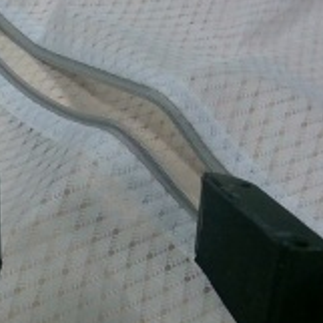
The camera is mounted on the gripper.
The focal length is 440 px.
Distance of the grey zipper at <107, 79> from camera < 30 centimetres?
yes

How far back from the lens is pixel <5, 302>? A rough figure will do.
13 centimetres

Calculate the distance from pixel <309, 211> to the grey zipper at <107, 79>. A rough figure will do.
9 centimetres

the camera and pixel <309, 211> less than 20 centimetres apart?
yes

Give the depth of pixel <223, 219> relative to the camera. A rough figure will do.
9 centimetres

Say whether pixel <257, 279> sits closer to the lens than pixel <61, 193> does.
yes

If I'm looking through this camera, how far away is pixel <85, 55>? A rough figure will do.
19 centimetres

